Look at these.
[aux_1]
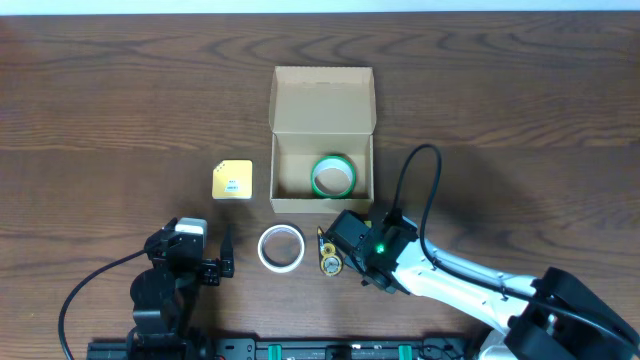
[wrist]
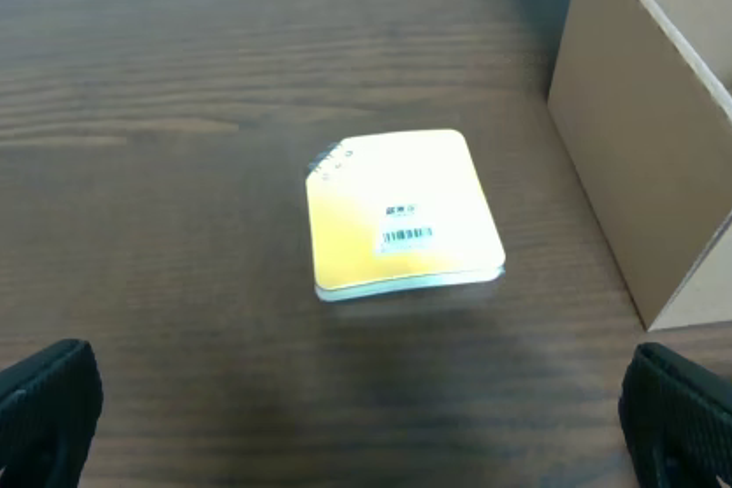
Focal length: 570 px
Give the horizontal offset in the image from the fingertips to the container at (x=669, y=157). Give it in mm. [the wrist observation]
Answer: 109 mm right
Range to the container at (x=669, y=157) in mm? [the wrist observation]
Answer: about 195 mm
